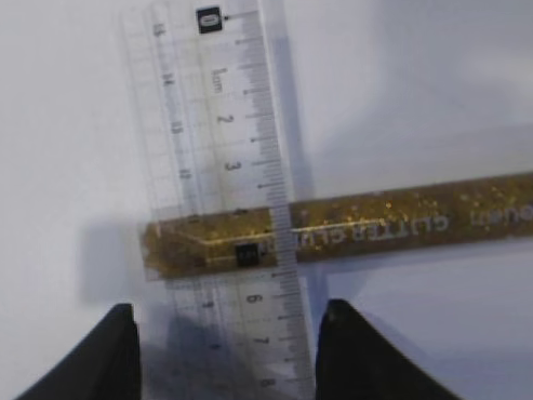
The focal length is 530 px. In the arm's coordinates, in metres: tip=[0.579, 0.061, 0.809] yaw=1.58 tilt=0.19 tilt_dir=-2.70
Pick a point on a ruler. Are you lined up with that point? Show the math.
Ruler: pixel (200, 48)
Spot straight below the gripper: (226, 305)
Gap right in the picture: about -0.005 m
Gap up in the picture: about 0.059 m
Picture right, in the arm's axes = (cos(yaw), sin(yaw)) = (cos(1.58), sin(1.58)) = (-0.009, 1.000)
Picture up, in the arm's axes = (-sin(yaw), cos(yaw)) = (-1.000, -0.009)
Move = gap right * picture right + gap up * picture up = -0.005 * (-0.009, 1.000) + 0.059 * (-1.000, -0.009) = (-0.059, -0.006) m
Target = tip + move = (0.579, 0.061) + (-0.059, -0.006) = (0.520, 0.055) m
Length of the move = sqrt((-0.059)^2 + (-0.006)^2) = 0.059 m
Lined up (within 0.02 m)? 0.059 >= 0.02, so no
